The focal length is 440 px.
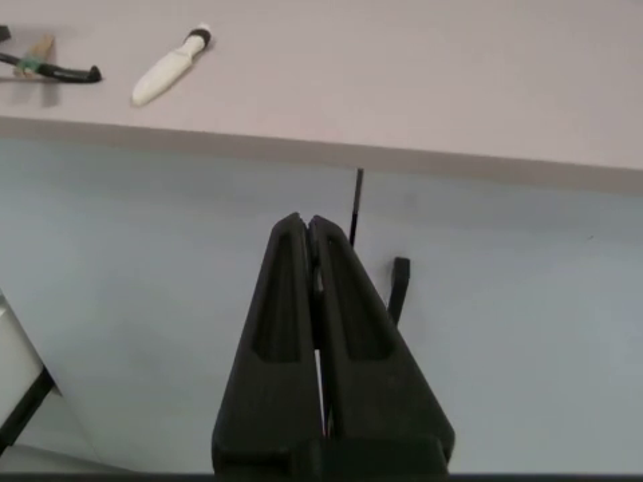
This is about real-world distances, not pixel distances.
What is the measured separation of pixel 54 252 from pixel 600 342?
0.500m

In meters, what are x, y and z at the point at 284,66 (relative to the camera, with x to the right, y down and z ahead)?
(-0.036, -0.165, 0.407)

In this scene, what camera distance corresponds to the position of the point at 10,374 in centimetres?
51.9

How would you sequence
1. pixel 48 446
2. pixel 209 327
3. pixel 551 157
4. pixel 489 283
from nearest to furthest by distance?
pixel 551 157
pixel 489 283
pixel 209 327
pixel 48 446

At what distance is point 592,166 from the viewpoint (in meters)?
0.283

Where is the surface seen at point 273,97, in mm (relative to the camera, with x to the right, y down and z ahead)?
(-40, -116, 348)

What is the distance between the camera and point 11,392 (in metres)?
0.526

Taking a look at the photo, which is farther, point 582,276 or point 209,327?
point 209,327

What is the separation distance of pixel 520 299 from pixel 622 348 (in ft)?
0.345

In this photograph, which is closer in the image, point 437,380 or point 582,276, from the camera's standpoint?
point 582,276

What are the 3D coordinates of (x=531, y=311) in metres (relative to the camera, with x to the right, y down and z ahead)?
(0.169, 0.058, 0.372)

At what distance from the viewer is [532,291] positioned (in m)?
0.359

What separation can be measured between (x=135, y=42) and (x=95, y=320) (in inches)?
12.64

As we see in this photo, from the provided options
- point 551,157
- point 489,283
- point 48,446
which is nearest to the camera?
point 551,157

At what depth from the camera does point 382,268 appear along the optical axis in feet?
1.188

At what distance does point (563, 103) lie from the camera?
0.355 metres

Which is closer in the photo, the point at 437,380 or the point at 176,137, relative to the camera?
the point at 176,137

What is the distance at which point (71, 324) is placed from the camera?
475 millimetres

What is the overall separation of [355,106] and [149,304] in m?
0.280

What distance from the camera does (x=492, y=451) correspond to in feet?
1.692

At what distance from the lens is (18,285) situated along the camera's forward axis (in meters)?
0.443

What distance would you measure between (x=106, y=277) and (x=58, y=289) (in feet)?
0.245

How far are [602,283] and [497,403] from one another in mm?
176
